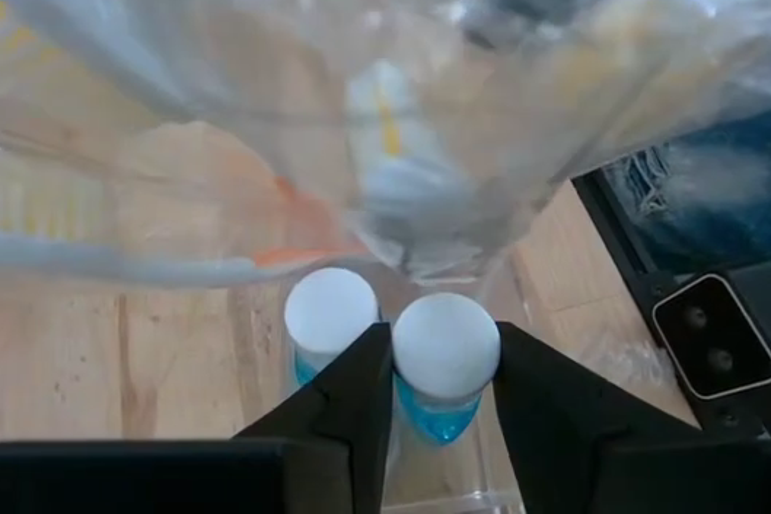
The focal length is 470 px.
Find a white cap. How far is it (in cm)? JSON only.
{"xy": [446, 338], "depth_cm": 9.6}
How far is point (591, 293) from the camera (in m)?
0.226
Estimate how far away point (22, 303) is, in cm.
21.0
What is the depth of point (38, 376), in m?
0.196
